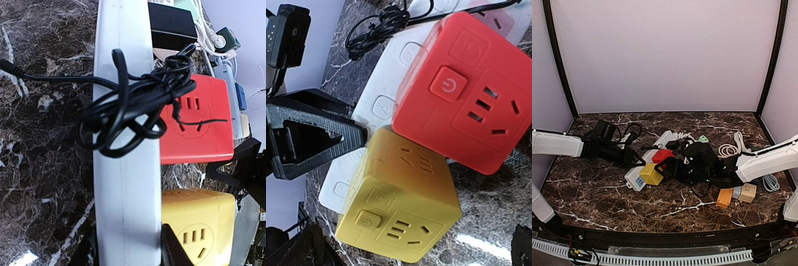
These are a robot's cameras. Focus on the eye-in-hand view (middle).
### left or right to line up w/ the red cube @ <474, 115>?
right

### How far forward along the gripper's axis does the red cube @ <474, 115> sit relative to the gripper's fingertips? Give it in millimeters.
29

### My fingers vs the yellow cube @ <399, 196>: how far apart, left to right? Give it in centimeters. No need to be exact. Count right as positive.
-1

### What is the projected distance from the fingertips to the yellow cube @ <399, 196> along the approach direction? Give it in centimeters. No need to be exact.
2

